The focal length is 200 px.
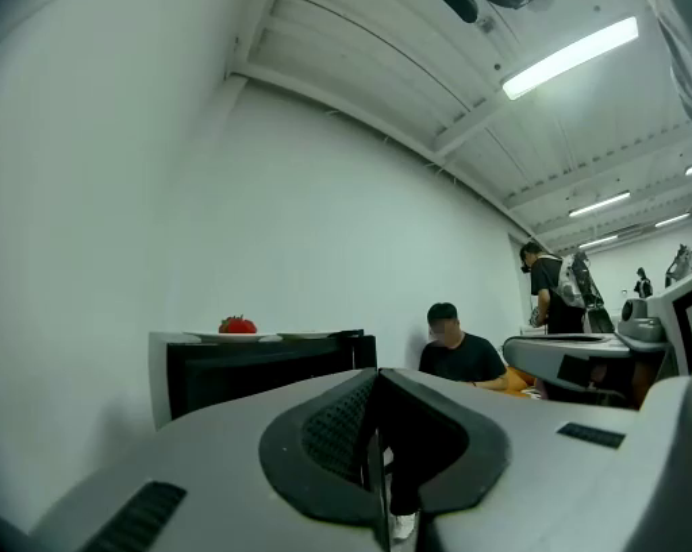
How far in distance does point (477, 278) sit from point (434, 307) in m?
1.098

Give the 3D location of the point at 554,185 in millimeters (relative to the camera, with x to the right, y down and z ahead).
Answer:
(2763, -1225, 1741)

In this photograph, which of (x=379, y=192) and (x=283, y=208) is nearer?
(x=283, y=208)

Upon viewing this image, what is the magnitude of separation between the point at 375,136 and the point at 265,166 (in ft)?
3.355

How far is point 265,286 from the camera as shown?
1012 millimetres

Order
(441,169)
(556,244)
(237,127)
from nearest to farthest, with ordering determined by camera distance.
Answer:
(237,127), (441,169), (556,244)

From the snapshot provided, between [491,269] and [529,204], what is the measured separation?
1547 millimetres

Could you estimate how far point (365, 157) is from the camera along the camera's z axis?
1.458 m

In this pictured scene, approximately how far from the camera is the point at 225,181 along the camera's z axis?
980mm

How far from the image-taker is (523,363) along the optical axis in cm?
11.6

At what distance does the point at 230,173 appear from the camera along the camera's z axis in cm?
99.8

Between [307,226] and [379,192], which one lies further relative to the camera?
[379,192]

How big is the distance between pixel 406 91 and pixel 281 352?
1.931 m

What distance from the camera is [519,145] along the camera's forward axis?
1.465 meters

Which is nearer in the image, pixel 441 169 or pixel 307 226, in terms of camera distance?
pixel 307 226

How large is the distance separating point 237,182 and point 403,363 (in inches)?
59.29

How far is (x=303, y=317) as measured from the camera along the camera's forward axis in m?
1.072

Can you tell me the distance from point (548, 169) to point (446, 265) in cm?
206.7

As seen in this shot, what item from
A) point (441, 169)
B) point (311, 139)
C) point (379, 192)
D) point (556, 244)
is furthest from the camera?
point (556, 244)

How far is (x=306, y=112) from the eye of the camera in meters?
1.276

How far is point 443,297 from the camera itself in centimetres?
157.8

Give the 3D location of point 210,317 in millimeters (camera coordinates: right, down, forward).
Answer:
(-632, 195, 870)

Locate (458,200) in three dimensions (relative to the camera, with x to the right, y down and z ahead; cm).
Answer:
(125.1, -85.7, 197.7)
